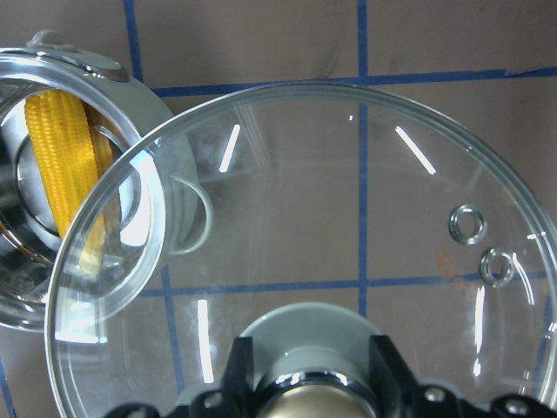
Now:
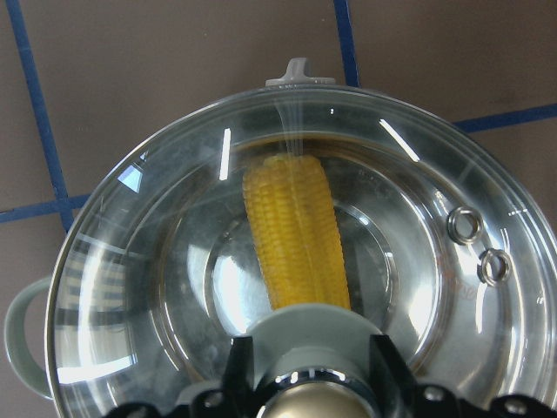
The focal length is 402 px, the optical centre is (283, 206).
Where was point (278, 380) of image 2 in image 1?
moved
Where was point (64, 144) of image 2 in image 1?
out of view
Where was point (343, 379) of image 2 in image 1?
moved
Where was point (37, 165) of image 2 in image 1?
out of view
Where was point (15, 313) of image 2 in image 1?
out of view
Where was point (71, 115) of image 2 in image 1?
out of view
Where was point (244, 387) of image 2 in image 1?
on the gripper
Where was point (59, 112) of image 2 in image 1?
out of view
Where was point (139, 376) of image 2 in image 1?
out of view
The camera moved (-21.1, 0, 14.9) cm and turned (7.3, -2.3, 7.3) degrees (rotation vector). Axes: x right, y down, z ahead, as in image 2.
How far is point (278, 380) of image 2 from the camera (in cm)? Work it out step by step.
Match in image 1: it moved, so can't triangulate
Depth by eye ≈ 13.2 cm
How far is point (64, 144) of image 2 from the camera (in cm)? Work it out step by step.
Match in image 1: out of view, so can't triangulate
Depth by eye ≈ 31.2 cm
